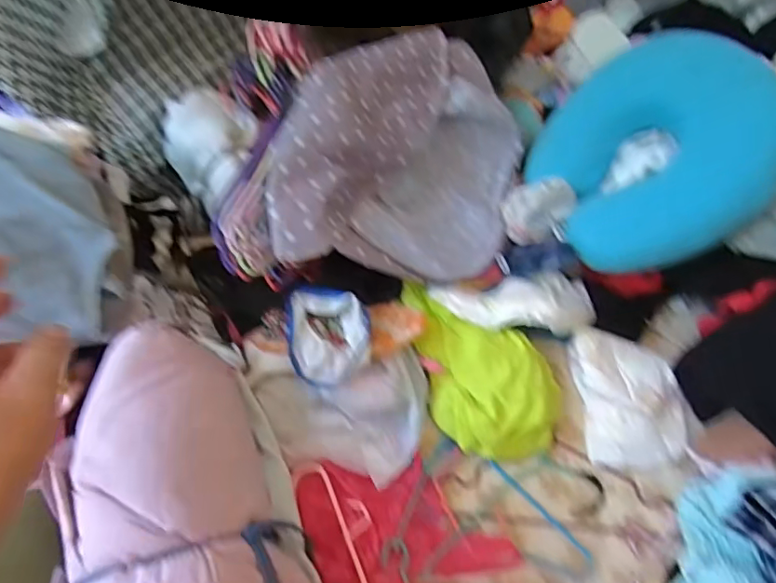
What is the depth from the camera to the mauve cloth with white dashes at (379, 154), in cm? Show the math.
Edge pixels: (271, 150), (523, 150)
True size across the line of sight ~ 31.2 cm
Size in the image = 523 - 271 = 252 px
Focal length ~ 550 px
Distance = focal length * true size / size in the image = 550 * 31.2 / 252 = 68.1 cm
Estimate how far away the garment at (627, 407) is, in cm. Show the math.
Edge pixels: (619, 337), (619, 469)
True size across the line of sight ~ 15.5 cm
Size in the image = 469 - 337 = 132 px
Distance = focal length * true size / size in the image = 550 * 15.5 / 132 = 64.6 cm
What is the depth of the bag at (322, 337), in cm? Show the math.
Edge pixels: (327, 288), (327, 387)
True size across the line of sight ~ 10.7 cm
Size in the image = 387 - 288 = 99 px
Distance = focal length * true size / size in the image = 550 * 10.7 / 99 = 59.4 cm
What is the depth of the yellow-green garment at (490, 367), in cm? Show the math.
Edge pixels: (421, 285), (465, 453)
True size across the line of sight ~ 20.1 cm
Size in the image = sqrt((465 - 421)**2 + (453 - 285)**2) = 174 px
Distance = focal length * true size / size in the image = 550 * 20.1 / 174 = 63.5 cm
